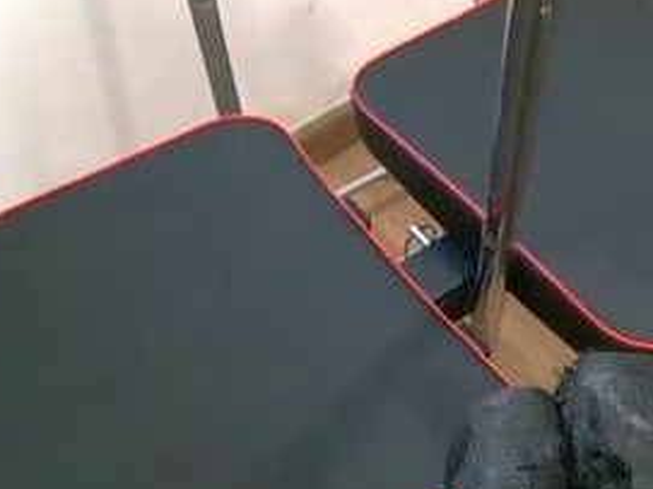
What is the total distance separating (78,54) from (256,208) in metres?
0.391

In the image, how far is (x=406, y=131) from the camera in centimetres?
61.7

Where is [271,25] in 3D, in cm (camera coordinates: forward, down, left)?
(101.4, -22.0, 5.3)

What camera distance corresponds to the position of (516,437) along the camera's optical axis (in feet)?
0.275

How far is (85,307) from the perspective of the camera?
54.5 centimetres

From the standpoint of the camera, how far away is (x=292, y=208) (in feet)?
1.898

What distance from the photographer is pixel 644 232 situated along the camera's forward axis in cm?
55.5

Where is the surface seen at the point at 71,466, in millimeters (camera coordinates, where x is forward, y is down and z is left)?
(493, 105, 118)

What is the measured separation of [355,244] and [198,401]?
0.123 m

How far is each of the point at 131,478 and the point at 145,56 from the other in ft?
1.780

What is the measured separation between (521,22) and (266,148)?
0.249 meters

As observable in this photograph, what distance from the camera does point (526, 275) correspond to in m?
0.555

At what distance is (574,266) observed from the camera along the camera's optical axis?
0.545 meters

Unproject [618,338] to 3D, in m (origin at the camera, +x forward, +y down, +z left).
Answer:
(0.516, 0.051, -0.158)

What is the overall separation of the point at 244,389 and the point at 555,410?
1.402ft

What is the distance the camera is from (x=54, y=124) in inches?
36.57

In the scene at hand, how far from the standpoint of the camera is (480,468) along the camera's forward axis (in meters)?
0.081
